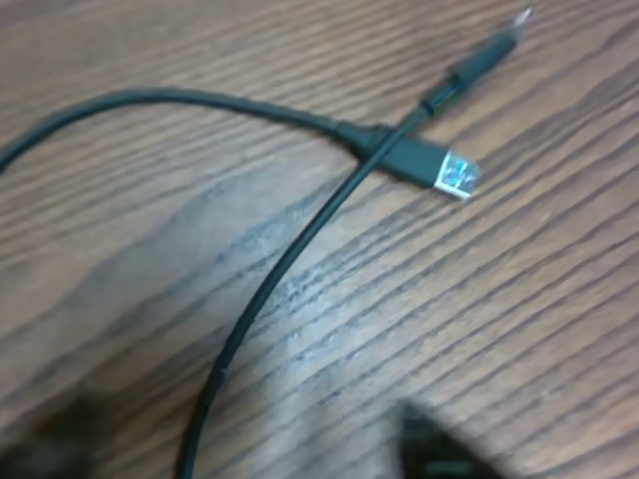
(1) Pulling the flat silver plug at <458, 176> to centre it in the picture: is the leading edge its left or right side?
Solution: left
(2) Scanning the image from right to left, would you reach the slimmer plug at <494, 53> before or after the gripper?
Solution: before
